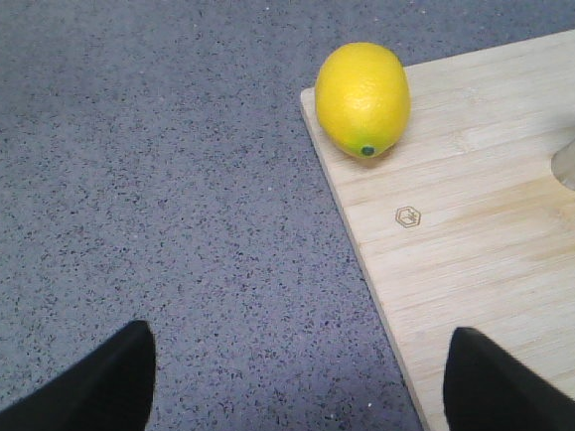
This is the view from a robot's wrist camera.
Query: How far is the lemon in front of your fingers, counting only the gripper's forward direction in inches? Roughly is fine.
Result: 9 inches.
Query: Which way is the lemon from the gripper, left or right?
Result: Right.
